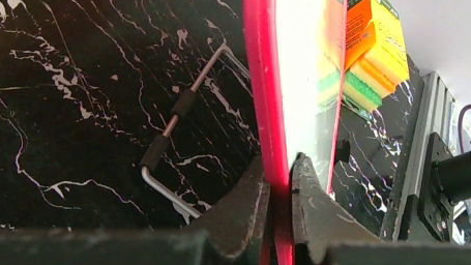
Moving the metal hex key located at (171, 125) over to the board located at (308, 18) requires a horizontal shift in the frame to the right.
Pushing the board located at (308, 18) to the metal hex key located at (171, 125) moves it, in depth from the camera, farther
The answer for where the board located at (308, 18) is vertically in the image relative to the metal hex key located at (171, 125) is up.
